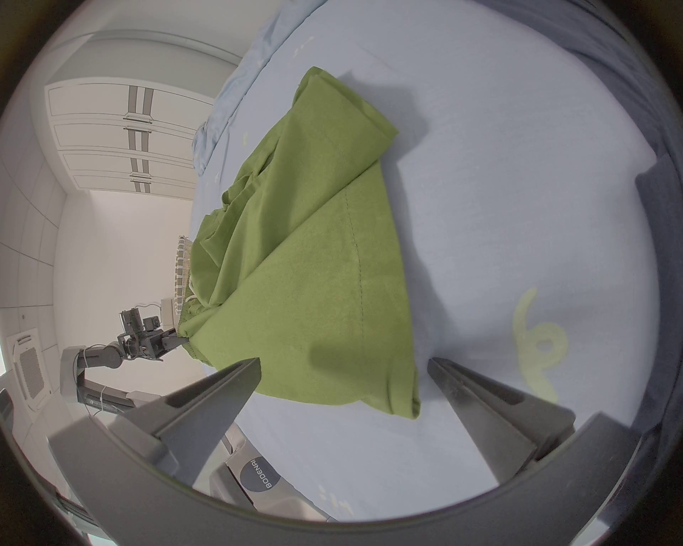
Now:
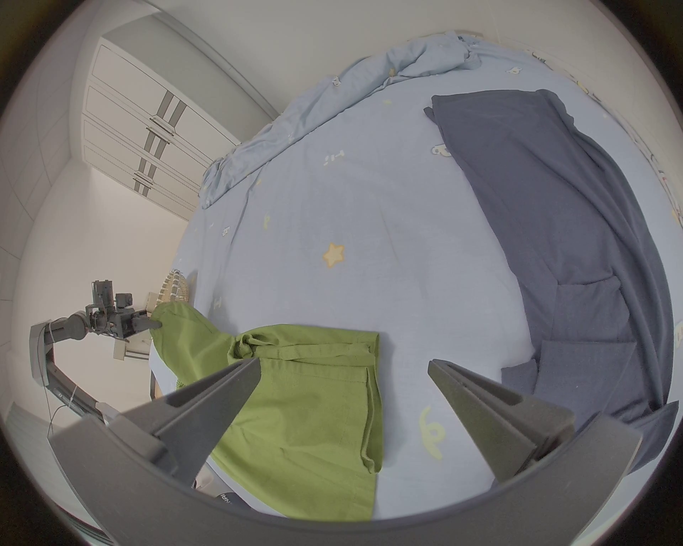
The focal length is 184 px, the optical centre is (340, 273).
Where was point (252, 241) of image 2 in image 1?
[235, 166]
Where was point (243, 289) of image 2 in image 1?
hidden
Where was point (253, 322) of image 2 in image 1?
hidden
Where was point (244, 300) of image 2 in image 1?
hidden
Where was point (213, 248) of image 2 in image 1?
[209, 200]
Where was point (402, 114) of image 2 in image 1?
out of view
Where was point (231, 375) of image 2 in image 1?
on the gripper
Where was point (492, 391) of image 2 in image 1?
on the gripper
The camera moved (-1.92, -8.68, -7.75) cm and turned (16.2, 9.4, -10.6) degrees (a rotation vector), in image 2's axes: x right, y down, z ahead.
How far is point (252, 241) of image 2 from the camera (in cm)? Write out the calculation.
Match in image 1: (235, 166)
Lens distortion: too large to triangulate
Depth by eye ≈ 38.6 cm
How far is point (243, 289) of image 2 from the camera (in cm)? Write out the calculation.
Match in image 1: hidden, so can't triangulate
Depth by eye ≈ 33.8 cm
